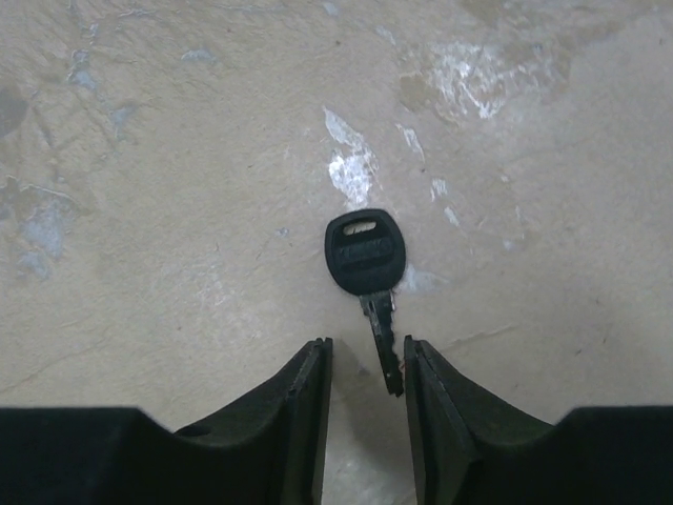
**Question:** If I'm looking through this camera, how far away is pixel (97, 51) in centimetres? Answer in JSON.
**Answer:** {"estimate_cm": 18.3}

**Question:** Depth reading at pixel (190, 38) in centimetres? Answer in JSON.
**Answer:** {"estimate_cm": 17.5}

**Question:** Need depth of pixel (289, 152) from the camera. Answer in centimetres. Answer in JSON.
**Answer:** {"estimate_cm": 16.4}

